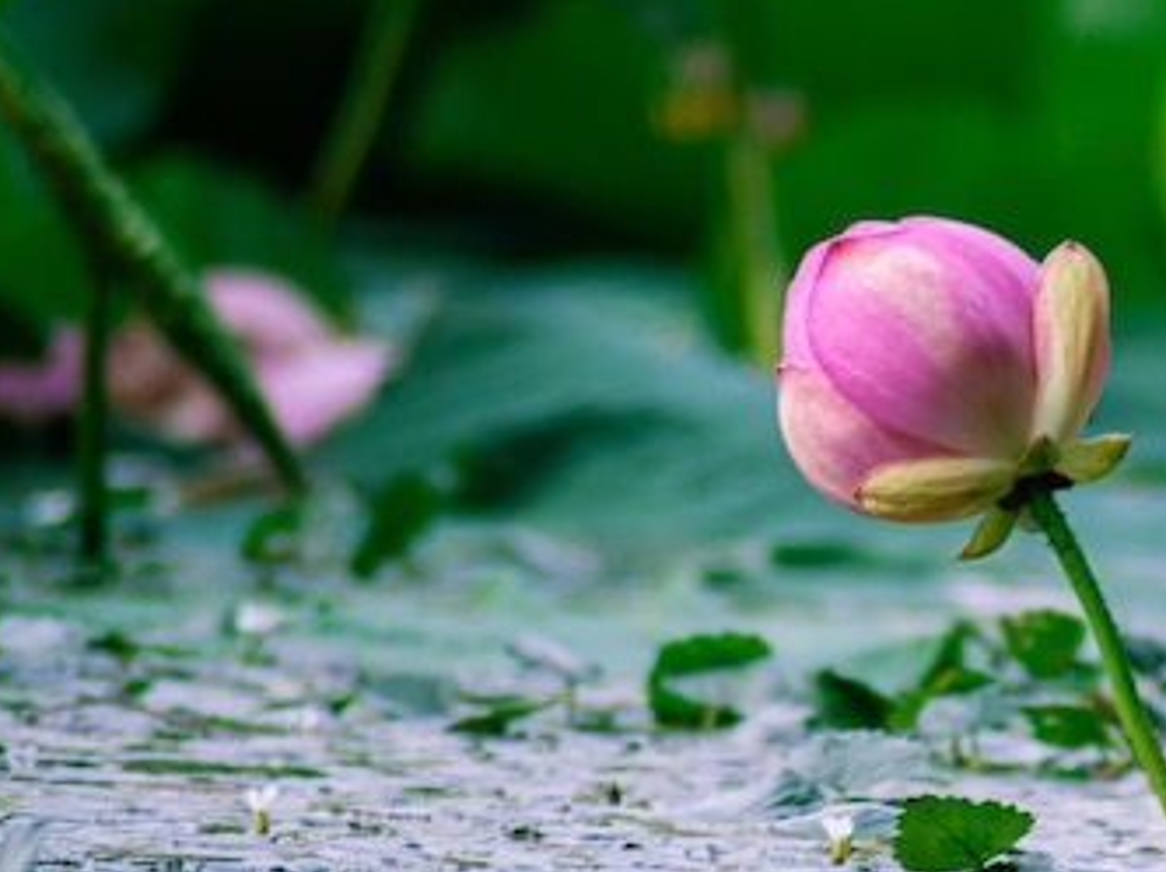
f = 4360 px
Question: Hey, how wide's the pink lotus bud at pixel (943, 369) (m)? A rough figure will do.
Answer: 0.09 m

